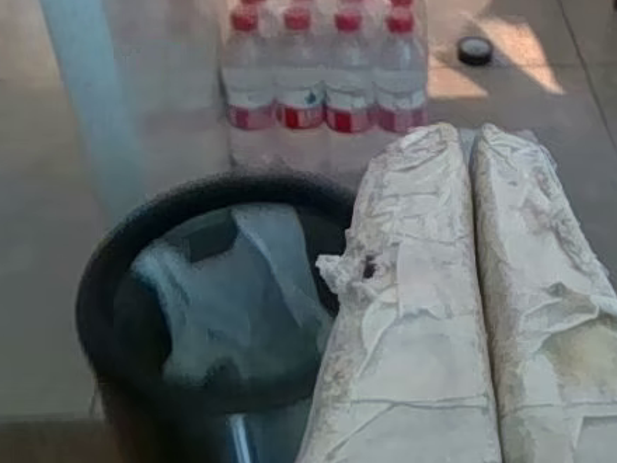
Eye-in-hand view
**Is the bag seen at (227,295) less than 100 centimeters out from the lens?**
yes

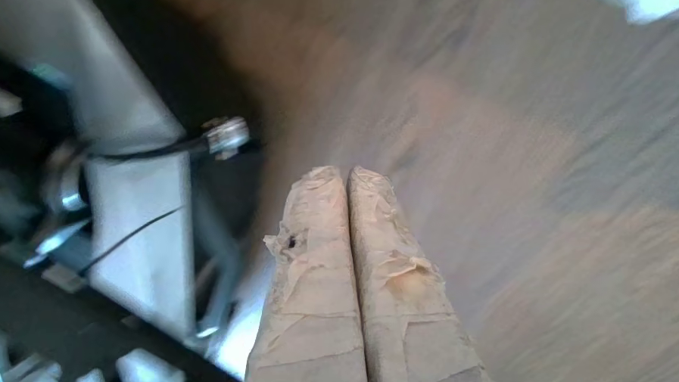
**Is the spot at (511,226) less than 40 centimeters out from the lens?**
no

